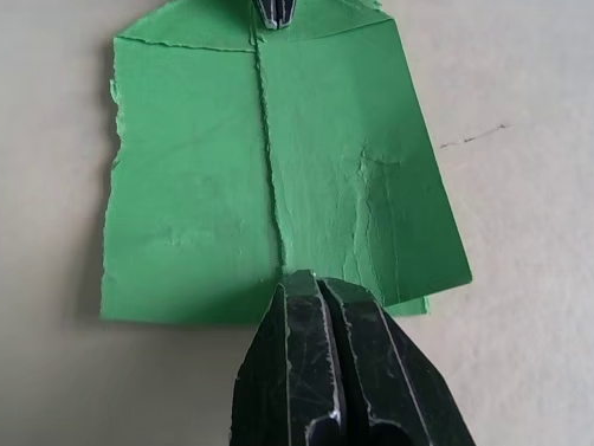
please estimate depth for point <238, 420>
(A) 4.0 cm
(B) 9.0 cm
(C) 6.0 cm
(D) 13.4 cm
(C) 6.0 cm
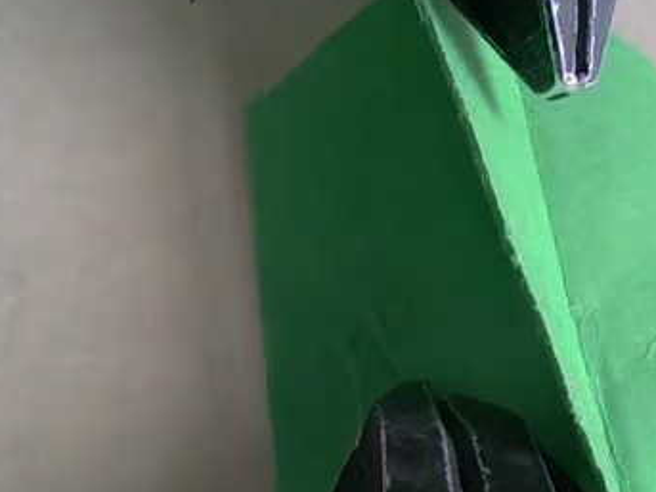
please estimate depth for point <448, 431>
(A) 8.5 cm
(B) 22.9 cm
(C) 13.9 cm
(A) 8.5 cm
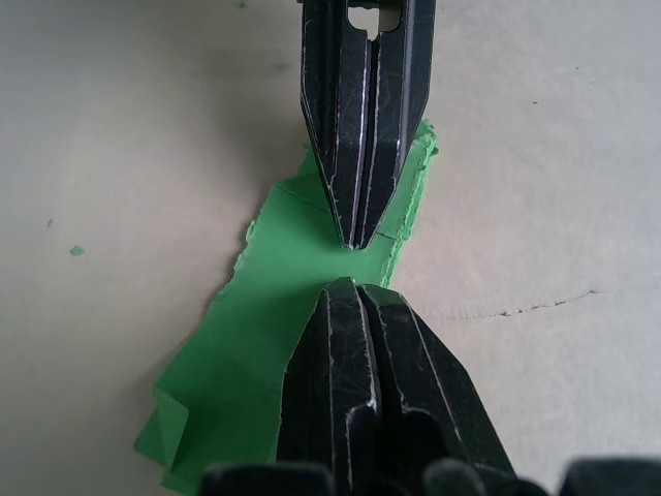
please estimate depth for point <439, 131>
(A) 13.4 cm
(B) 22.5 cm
(A) 13.4 cm
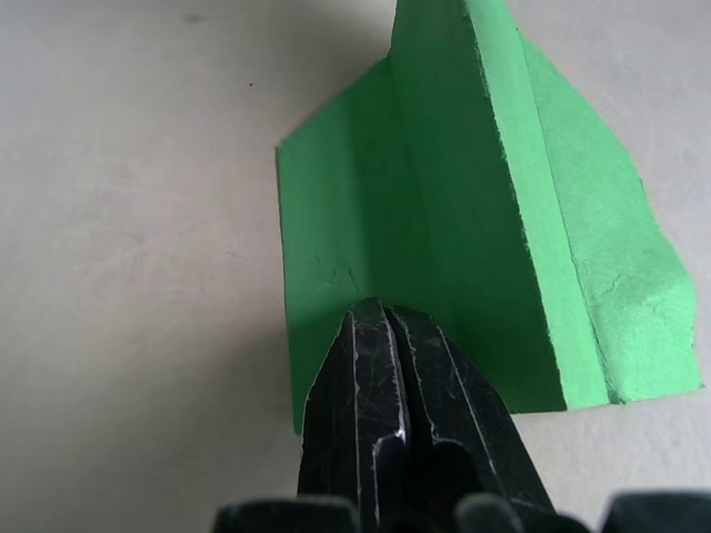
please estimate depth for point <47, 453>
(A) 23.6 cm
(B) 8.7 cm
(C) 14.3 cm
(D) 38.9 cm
(B) 8.7 cm
